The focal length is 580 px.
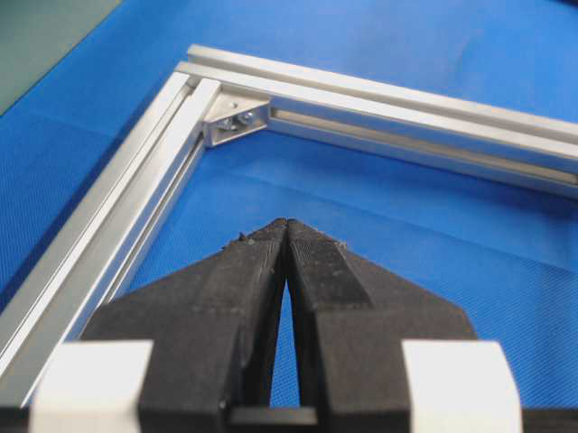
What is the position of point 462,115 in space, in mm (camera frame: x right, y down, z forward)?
(96, -51, 300)

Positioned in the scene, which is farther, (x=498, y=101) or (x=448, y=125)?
(x=498, y=101)

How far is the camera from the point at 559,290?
0.266 metres

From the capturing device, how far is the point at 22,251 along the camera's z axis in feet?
0.887

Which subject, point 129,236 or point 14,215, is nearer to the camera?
point 129,236

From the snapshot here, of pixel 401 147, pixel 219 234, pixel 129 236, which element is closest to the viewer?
pixel 129 236

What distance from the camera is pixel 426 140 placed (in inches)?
12.14

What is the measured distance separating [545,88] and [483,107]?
9.8cm

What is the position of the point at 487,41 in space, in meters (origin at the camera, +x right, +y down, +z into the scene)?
(0.147, -0.120, 0.403)

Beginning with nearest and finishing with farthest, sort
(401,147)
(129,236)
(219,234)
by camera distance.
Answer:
(129,236)
(219,234)
(401,147)

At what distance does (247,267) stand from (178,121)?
0.214m

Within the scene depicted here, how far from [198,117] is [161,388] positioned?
0.812 ft

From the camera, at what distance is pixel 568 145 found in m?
0.289

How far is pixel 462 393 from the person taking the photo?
0.061m

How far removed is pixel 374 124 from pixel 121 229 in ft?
0.472

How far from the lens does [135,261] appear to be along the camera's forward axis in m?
0.261

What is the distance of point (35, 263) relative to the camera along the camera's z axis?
266mm

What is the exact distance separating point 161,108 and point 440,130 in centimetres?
14.7

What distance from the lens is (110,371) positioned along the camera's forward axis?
65 mm

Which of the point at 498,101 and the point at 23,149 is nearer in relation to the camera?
the point at 23,149

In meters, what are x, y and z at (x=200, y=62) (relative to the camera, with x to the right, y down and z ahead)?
(-0.045, -0.088, 0.335)

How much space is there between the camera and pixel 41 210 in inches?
11.30

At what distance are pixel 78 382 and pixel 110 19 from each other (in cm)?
38.7
